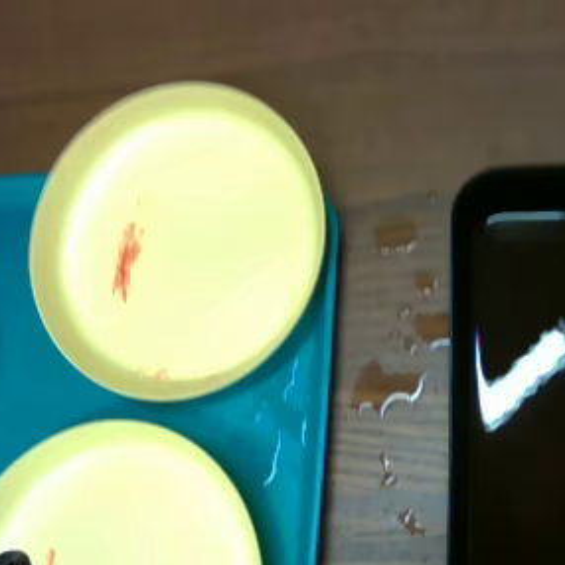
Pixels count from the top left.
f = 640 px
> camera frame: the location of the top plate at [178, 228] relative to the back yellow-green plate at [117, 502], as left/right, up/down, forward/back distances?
Right 1.1 in, then up 6.3 in, then forward 1.1 in.
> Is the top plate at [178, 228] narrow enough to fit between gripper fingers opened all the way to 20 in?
Yes.
